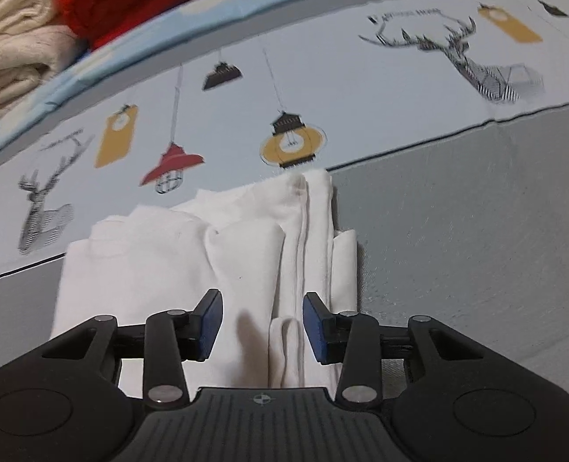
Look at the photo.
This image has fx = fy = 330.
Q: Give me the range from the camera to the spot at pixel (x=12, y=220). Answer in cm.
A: 39.8
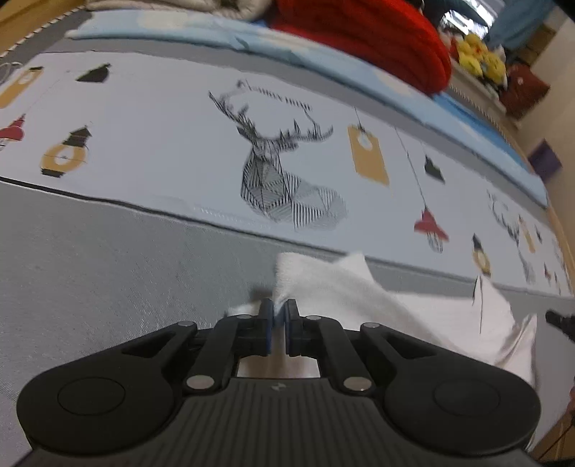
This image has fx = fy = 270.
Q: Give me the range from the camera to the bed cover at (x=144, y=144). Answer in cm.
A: 24.9
